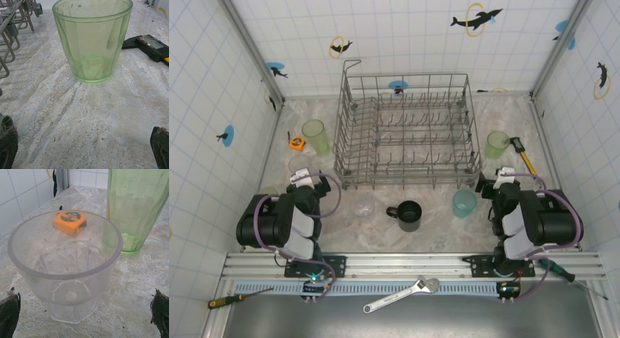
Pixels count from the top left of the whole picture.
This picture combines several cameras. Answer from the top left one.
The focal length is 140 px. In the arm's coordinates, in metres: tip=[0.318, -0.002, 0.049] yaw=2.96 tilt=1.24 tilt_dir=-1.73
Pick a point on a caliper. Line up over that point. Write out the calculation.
Caliper: at (158, 49)
Where the gripper would land: (86, 155)
Error right in the picture ≈ 0.115 m
Error up in the picture ≈ 0.145 m
Picture right, in the arm's axes = (cos(yaw), sin(yaw)) = (cos(2.96), sin(2.96)) = (-0.984, 0.181)
Picture up, in the arm's axes = (-sin(yaw), cos(yaw)) = (-0.181, -0.984)
Move = error right × picture right + error up × picture up = 0.115 × (-0.984, 0.181) + 0.145 × (-0.181, -0.984) = (-0.139, -0.122) m
New position = tip + move = (0.318, -0.002) + (-0.139, -0.122) = (0.179, -0.124) m
Length of the move = √((-0.139)² + (-0.122)²) = 0.185 m
Lined up before the move (within 0.02 m)? 0.185 ≥ 0.02, so no
